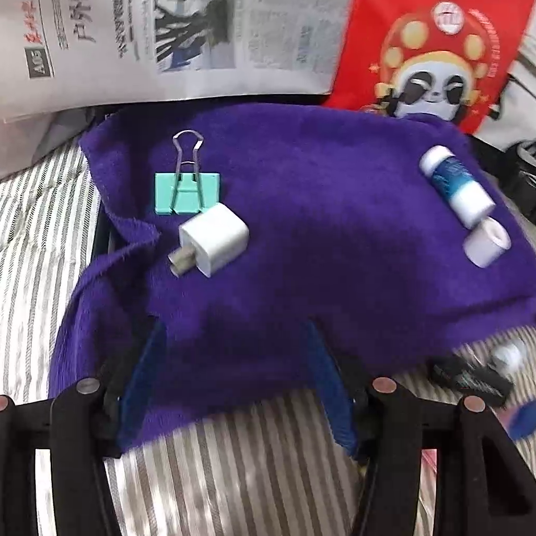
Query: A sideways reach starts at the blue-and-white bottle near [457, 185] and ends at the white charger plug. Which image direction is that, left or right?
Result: left
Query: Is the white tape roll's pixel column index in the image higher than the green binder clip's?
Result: yes
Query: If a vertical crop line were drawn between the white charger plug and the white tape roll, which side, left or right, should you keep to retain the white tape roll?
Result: right
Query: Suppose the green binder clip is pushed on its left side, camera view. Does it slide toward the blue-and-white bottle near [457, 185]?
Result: yes
